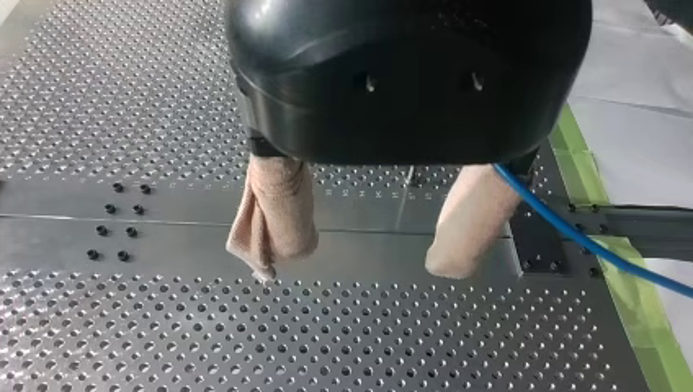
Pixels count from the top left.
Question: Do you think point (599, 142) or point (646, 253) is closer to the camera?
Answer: point (646, 253)

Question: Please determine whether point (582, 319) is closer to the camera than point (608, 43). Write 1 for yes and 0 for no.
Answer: 1

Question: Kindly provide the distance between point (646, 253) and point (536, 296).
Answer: 158 mm

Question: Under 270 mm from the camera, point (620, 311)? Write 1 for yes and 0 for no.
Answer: 0

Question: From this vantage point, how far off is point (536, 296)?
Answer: 518 mm

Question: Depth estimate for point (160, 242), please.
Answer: 524 mm

